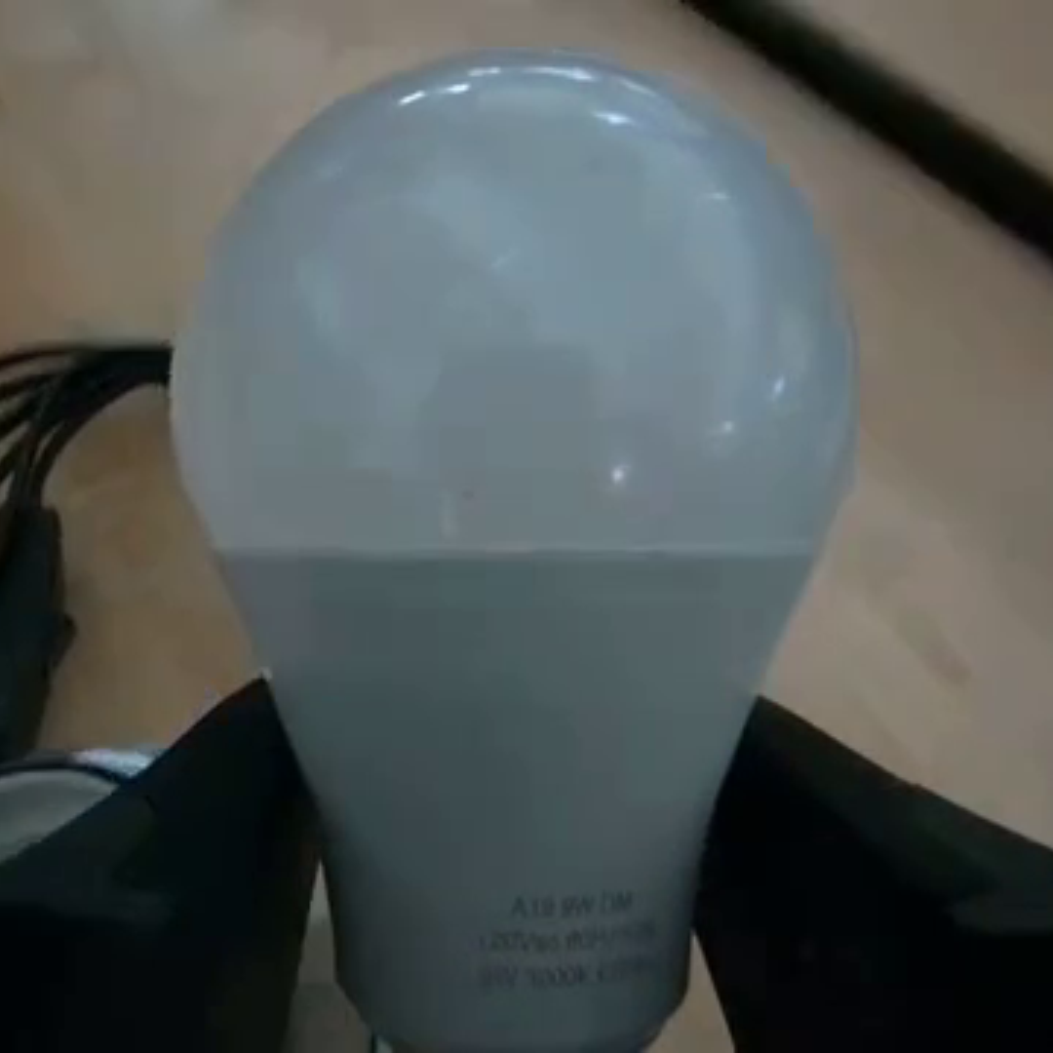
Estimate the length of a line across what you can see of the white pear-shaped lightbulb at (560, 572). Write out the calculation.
Actual span ≈ 4.8 cm
Endpoints: (177, 448), (775, 643)
Span in pixels = √((775 - 177)² + (643 - 448)²) = 629 px
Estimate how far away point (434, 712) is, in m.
0.070
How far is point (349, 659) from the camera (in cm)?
7.0
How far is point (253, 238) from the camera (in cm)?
6.9
